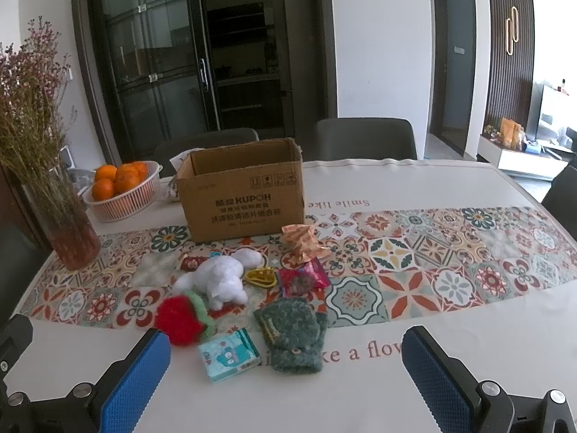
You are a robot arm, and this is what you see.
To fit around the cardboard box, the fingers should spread 229 mm.
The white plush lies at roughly 404 mm from the camera.
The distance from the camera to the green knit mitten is 342 mm.
